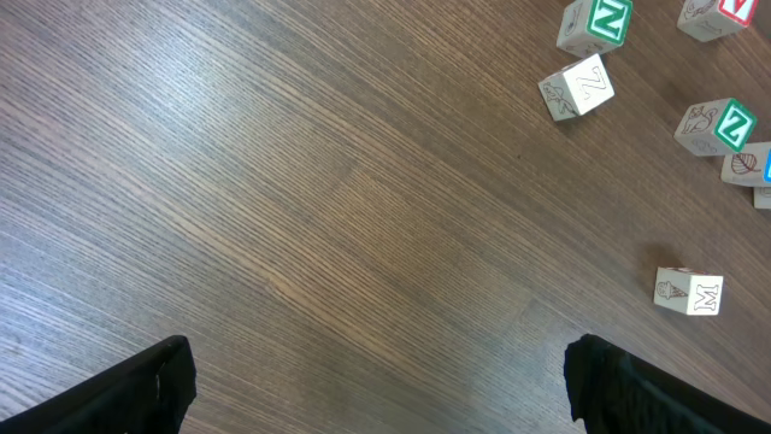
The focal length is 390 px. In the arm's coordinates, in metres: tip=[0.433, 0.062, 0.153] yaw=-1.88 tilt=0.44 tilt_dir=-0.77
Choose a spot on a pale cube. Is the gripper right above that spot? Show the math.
Pale cube: at (689, 289)
Spot straight below the gripper: (332, 253)
Error right in the picture: about 0.258 m
Error up in the picture: about -0.028 m
Picture right, in the arm's axes = (cos(yaw), sin(yaw)) = (cos(-1.88), sin(-1.88)) = (-0.304, -0.953)
Picture up, in the arm's axes = (-sin(yaw), cos(yaw)) = (0.953, -0.304)
Move = error right * picture right + error up * picture up = 0.258 * (-0.304, -0.953) + (-0.028) * (0.953, -0.304) = (-0.105, -0.237) m
Goal = tip + move = (0.433, 0.062) + (-0.105, -0.237) = (0.328, -0.175) m
Distance to move = sqrt((-0.105)^2 + (-0.237)^2) = 0.259 m
Lined up (within 0.02 m)? 0.259 >= 0.02, so no
